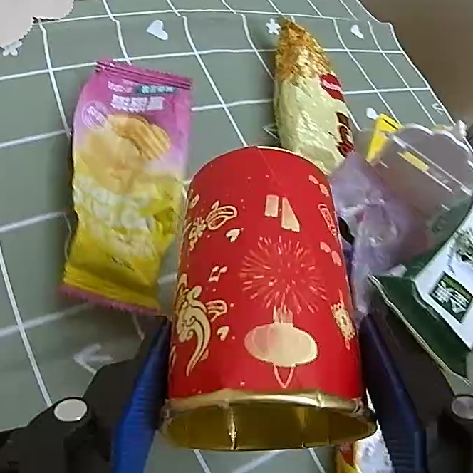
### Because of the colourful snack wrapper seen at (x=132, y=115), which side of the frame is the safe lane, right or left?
right

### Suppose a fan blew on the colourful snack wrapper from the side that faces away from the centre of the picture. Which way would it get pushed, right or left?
right

